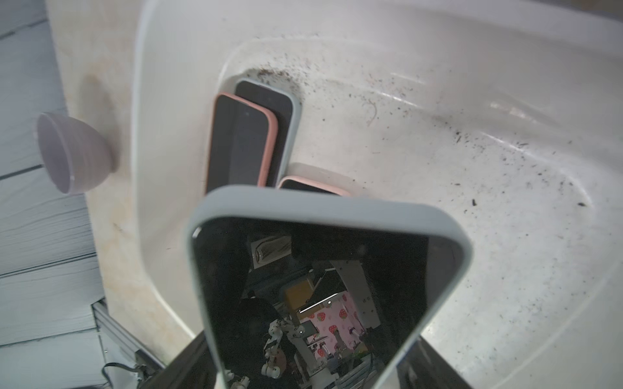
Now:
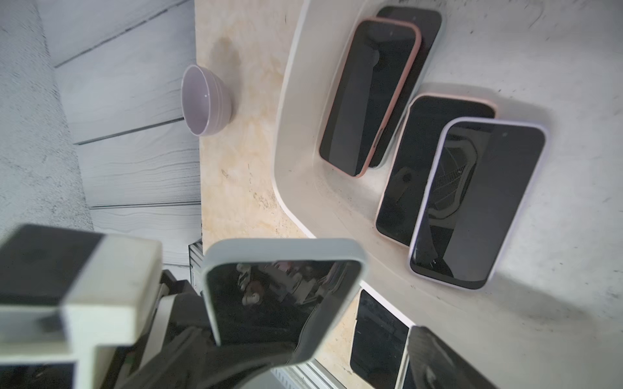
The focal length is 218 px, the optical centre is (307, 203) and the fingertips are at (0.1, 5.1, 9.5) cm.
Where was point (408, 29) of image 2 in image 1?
[260, 112]
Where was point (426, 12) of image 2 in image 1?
[279, 95]
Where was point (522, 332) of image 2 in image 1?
out of view
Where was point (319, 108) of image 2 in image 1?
[195, 176]
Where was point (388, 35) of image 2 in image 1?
[245, 115]
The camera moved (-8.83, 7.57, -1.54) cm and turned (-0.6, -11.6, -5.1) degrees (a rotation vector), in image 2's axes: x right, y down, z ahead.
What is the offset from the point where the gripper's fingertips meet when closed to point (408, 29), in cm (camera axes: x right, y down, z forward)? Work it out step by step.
Match in image 1: (260, 112)
Lens distortion: small
Without the rotation = (260, 112) rotated by (0.6, 11.6, 5.1) degrees = (313, 109)
Parallax in x = 313 − 408 = -95 px
Pixels from centre = 313 − 307 = 6 px
Depth = (focal length × move right − pixels from centre × move ahead) / parallax = (218 × (-8.83) − 6 × (-1.54)) / (-95) = (-1924.94 − (-9.24)) / (-95) = -1915.7 / (-95) = 20.2 cm
Right of the camera ≈ 9.3 cm
Down from the camera ≈ -15.1 cm
From the fingertips = (right, down, depth) − fingertips = (9.3, -15.1, 20.2) − (0.1, 5.1, 9.5) = (9.2, -20.2, 10.7) cm
Is that point where the fingertips would close? no
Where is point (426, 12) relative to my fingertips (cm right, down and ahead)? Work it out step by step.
Match in image 1: (279, 95)
Lens distortion: small
Without the rotation = (279, 95) rotated by (0.6, 11.6, 5.1) degrees = (333, 92)
Parallax in x = 333 − 426 = -93 px
Pixels from centre = 333 − 307 = 26 px
Depth = (focal length × move right − pixels from centre × move ahead) / parallax = (218 × (-8.83) − 26 × (-1.54)) / (-93) = (-1924.94 − (-40.04)) / (-93) = -1884.9 / (-93) = 20.3 cm
Right of the camera ≈ 11.2 cm
Down from the camera ≈ -16.6 cm
From the fingertips = (right, down, depth) − fingertips = (11.2, -16.6, 20.3) − (0.1, 5.1, 9.5) = (11.1, -21.7, 10.8) cm
Is that point where the fingertips would close? no
